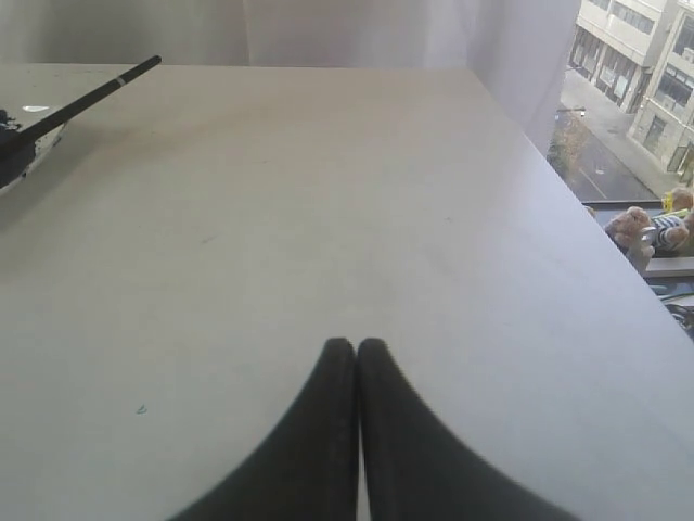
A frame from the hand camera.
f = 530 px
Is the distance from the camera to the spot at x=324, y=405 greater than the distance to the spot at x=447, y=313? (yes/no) No.
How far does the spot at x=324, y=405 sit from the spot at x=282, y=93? 0.575 meters.
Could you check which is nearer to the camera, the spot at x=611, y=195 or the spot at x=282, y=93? The spot at x=282, y=93.
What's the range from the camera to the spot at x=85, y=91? 0.599 meters.
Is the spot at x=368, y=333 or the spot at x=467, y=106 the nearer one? The spot at x=368, y=333.
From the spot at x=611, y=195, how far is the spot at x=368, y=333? 2.135 meters.
